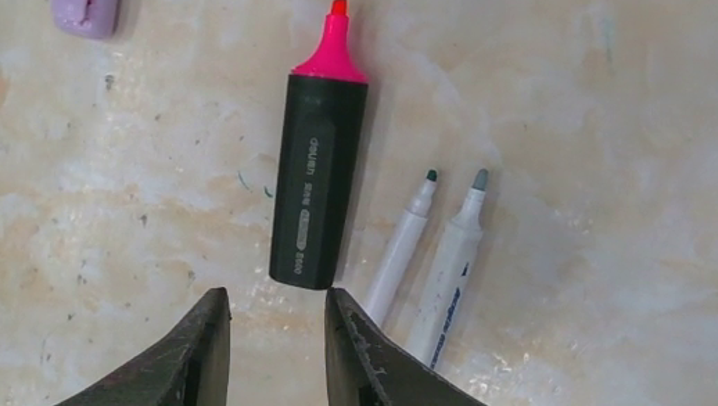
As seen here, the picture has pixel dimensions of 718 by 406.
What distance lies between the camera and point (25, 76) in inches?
9.35

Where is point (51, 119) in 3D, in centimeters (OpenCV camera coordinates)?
(-12.8, -3.5, 23.7)

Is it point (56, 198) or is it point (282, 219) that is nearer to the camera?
point (282, 219)

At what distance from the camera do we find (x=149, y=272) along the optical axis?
23.6 cm

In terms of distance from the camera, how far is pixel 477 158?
20.9 cm

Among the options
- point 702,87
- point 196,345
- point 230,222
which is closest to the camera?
point 196,345

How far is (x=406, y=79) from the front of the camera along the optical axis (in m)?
0.211

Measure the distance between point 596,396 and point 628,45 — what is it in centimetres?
11.6

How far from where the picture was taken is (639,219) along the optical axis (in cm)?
20.2

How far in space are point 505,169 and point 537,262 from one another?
3.3 centimetres

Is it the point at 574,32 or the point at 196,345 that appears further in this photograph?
the point at 574,32

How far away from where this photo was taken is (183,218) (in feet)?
0.756

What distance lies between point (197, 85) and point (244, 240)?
0.062 meters

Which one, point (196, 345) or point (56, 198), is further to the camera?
point (56, 198)

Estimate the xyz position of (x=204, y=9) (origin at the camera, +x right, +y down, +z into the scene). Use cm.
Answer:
(-5.8, -7.3, 22.1)

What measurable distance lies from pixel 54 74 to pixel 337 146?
0.414 ft

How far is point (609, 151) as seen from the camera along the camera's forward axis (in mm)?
202

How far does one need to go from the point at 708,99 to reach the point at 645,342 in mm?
79

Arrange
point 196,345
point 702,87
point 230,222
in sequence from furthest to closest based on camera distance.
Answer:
point 230,222 → point 702,87 → point 196,345

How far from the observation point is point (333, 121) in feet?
0.660

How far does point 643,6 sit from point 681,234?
72 millimetres

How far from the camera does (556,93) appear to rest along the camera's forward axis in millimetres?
203

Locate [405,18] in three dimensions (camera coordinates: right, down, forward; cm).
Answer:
(1.5, -6.3, 20.9)
